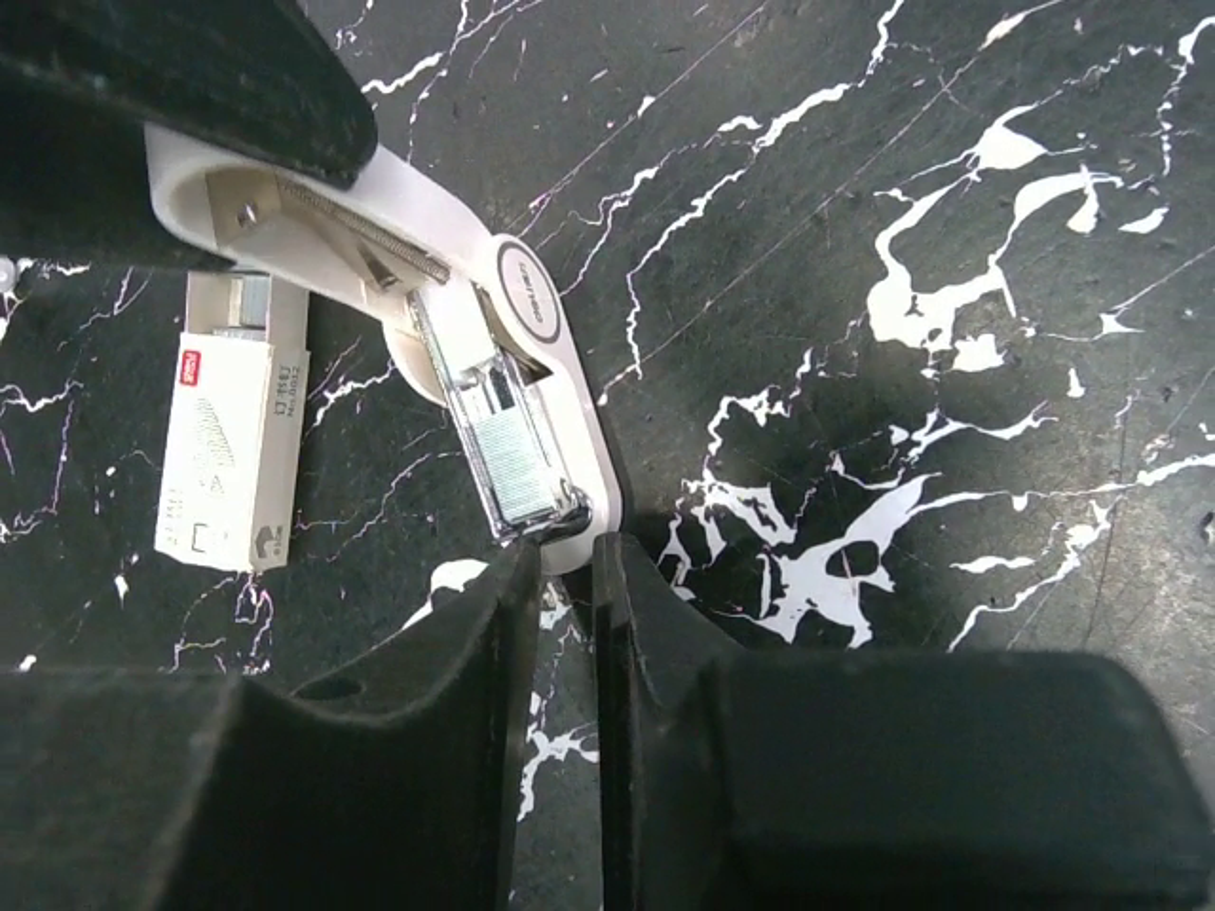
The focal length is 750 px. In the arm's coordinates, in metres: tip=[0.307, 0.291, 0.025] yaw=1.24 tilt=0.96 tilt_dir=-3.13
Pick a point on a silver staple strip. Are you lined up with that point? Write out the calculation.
Silver staple strip: at (513, 452)
Where the gripper would land, going straight down: (568, 546)
Error right in the picture: about -0.007 m
Error up in the picture: about 0.019 m
Picture right, in the arm's axes = (cos(yaw), sin(yaw)) = (cos(1.24), sin(1.24)) = (0.325, 0.946)
Picture up, in the arm's axes = (-sin(yaw), cos(yaw)) = (-0.946, 0.325)
Move = error right * picture right + error up * picture up = -0.007 * (0.325, 0.946) + 0.019 * (-0.946, 0.325) = (-0.020, 0.000) m
Goal = tip + move = (0.307, 0.291) + (-0.020, 0.000) = (0.287, 0.291) m
Length of the move = sqrt((-0.020)^2 + 0.000^2) = 0.02000 m
Lined up (within 0.02 m)? 0.02000 >= 0.02, so no
